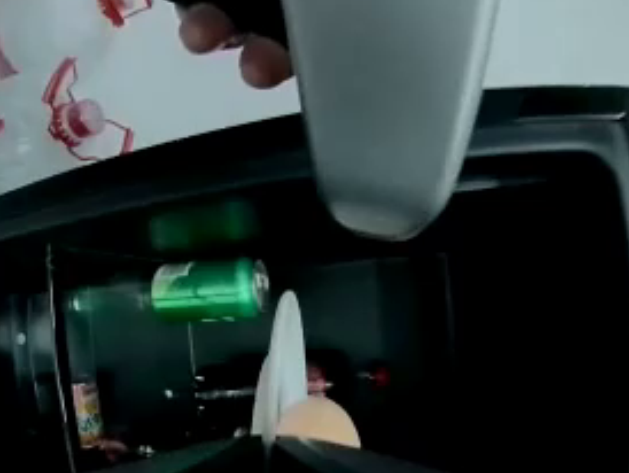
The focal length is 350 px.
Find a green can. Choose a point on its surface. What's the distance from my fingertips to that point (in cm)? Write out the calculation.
Where the fingertips would meet: pixel (247, 426), depth ≈ 10.7 cm
Green can: pixel (187, 292), depth ≈ 34.3 cm
Ahead = object depth - fingertip depth = 34.3 - 10.7 = 23.6 cm
Right of the fingertips ≈ -7.5 cm
Down from the fingertips ≈ -2.3 cm
Total distance = √(ahead² + right² + down²) = √(23.6² + (-7.5)² + (-2.3)²) = 24.9 cm
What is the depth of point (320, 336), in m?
0.466
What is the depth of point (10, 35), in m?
0.691
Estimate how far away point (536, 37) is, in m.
0.550
